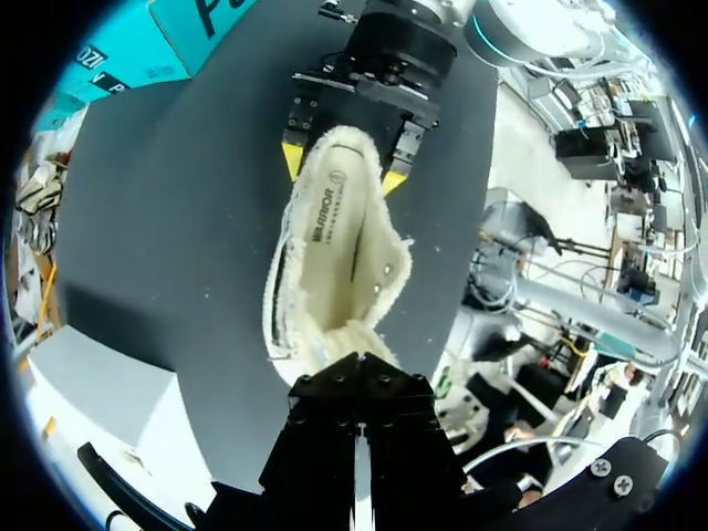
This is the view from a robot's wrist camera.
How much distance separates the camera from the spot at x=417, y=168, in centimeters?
25.6 centimeters.
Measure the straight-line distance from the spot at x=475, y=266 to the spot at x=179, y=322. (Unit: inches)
44.4 inches.
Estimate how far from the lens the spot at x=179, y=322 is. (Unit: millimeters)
209 millimeters.
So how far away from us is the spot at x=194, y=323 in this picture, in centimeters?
21.6 centimeters.
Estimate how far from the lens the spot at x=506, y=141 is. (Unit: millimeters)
1145 millimeters.
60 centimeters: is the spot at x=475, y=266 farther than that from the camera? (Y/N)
Y.
